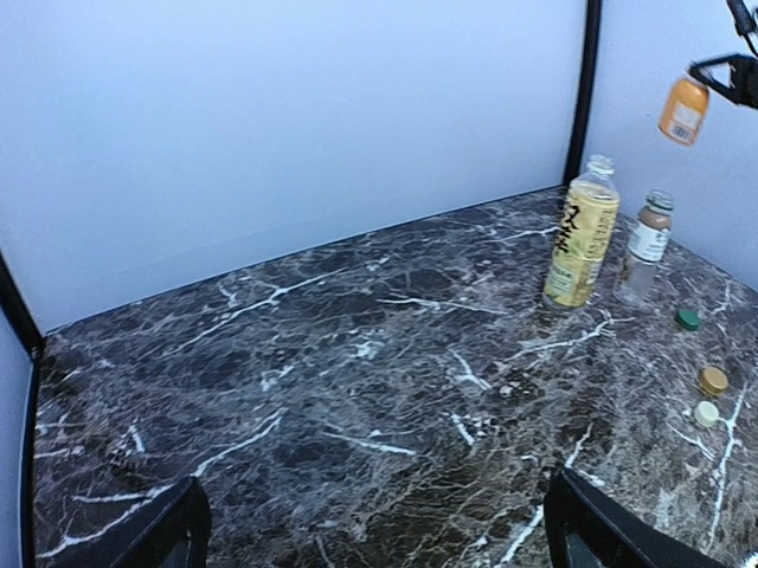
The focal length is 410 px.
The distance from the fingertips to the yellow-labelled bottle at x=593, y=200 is 0.43m.
